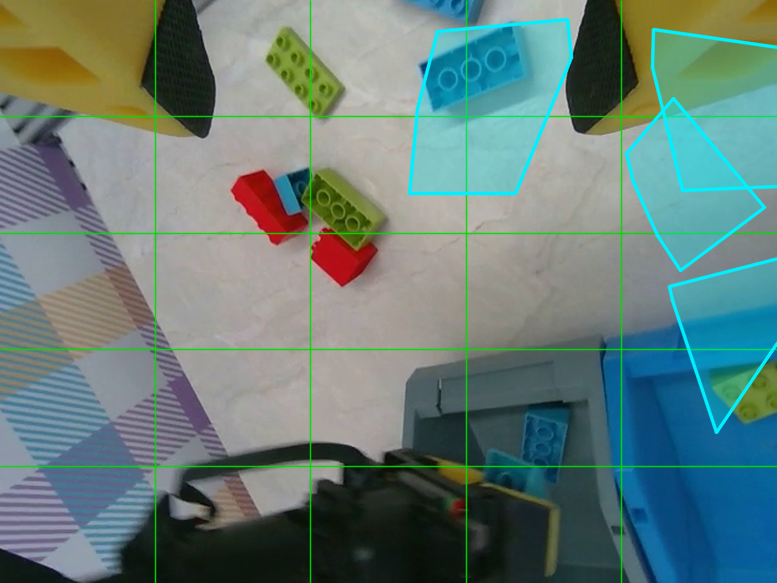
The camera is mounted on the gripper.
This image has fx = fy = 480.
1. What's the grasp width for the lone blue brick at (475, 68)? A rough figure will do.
I'd say 31 millimetres.
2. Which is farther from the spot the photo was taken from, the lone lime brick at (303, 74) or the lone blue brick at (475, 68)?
Looks like the lone lime brick.
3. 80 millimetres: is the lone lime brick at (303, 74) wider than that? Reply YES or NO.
NO
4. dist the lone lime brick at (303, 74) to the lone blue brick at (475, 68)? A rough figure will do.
Roughly 138 millimetres.
